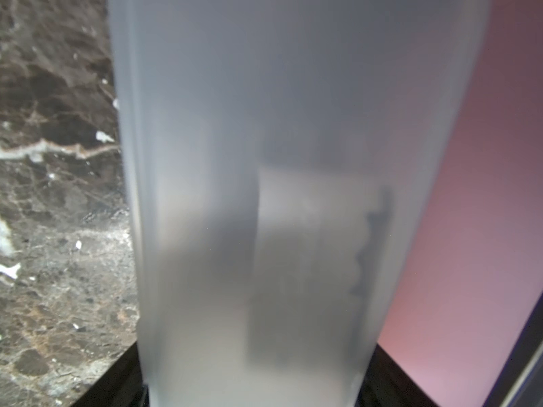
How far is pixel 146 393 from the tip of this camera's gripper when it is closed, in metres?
0.041

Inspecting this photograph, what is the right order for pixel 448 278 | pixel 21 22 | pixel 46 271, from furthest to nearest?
pixel 448 278 > pixel 46 271 > pixel 21 22

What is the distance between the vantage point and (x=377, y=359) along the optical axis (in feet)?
0.249

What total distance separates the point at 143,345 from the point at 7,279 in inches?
3.04

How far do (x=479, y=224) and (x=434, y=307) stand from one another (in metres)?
0.043

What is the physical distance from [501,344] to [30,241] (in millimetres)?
236

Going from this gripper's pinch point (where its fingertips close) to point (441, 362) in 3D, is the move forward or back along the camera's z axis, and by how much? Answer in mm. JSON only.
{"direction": "forward", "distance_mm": 37}

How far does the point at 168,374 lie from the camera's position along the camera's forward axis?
0.078 meters

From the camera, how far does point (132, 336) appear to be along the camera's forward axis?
0.349 feet

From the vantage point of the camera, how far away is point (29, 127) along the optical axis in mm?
78

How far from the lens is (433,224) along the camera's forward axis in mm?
107

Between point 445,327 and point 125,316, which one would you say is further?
point 445,327

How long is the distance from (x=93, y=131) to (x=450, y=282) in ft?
0.552

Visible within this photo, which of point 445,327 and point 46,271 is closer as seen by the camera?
point 46,271

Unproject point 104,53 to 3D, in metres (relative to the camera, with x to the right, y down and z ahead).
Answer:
(-0.059, -0.049, 0.076)

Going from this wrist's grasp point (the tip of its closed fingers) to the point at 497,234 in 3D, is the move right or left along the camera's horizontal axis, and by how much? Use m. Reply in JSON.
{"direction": "right", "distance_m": 0.109}

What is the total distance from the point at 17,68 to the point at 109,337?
112 millimetres

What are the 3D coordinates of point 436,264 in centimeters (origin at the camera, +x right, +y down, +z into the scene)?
(7.6, 2.6, 11.3)

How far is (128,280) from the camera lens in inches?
3.88

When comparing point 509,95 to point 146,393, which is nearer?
point 146,393

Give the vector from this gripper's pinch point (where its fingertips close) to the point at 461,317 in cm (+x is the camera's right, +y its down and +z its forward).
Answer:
(10.3, 0.1, 3.0)

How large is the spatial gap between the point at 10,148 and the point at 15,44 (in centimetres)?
3.4

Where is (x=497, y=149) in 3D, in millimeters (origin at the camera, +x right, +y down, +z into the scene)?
(90, -20, 102)

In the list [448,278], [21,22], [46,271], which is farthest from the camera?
[448,278]

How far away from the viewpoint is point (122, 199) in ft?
0.292

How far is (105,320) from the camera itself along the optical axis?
102 mm

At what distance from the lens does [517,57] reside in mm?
94
